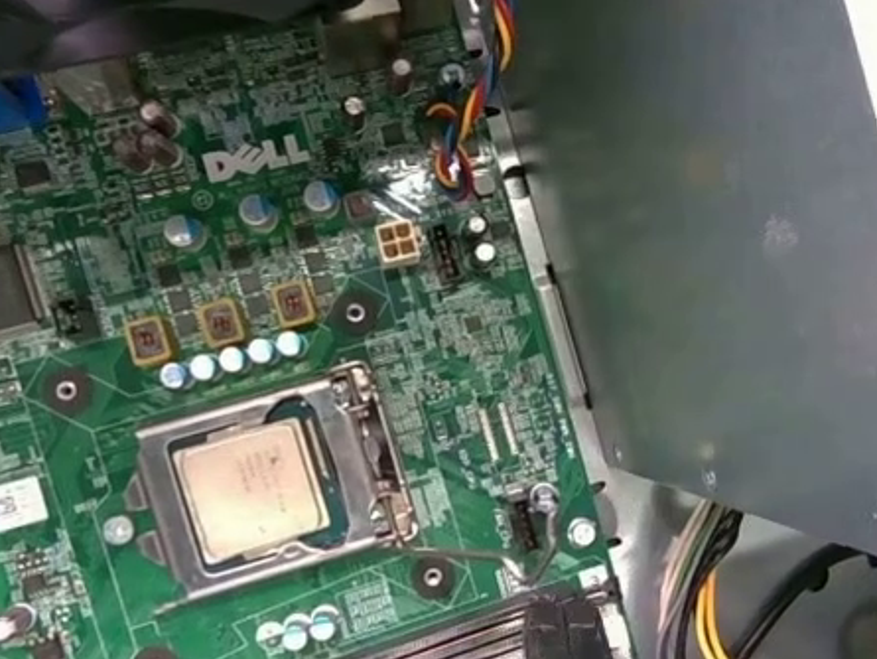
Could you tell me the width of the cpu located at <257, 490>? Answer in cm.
3.3 cm

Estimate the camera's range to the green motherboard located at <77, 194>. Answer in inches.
7.8 in

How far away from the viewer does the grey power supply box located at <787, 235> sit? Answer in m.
0.107 m

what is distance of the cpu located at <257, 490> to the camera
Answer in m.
0.201 m

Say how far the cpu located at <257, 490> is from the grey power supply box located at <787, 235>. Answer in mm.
149 mm

